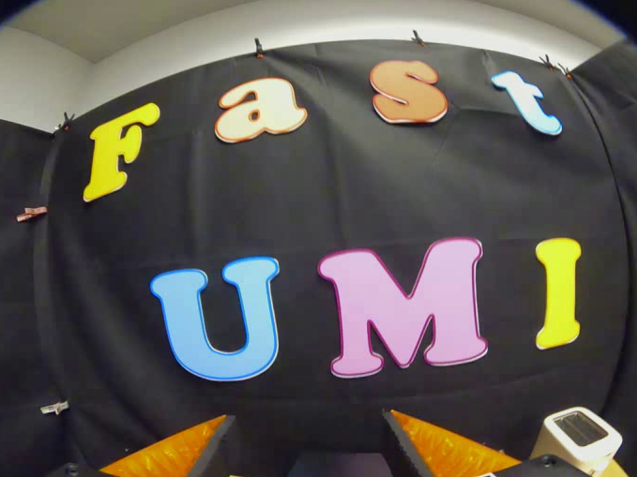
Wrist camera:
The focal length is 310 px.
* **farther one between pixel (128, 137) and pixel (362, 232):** pixel (128, 137)
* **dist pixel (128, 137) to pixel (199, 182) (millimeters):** 358
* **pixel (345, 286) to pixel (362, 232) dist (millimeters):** 133
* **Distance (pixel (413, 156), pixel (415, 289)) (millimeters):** 348
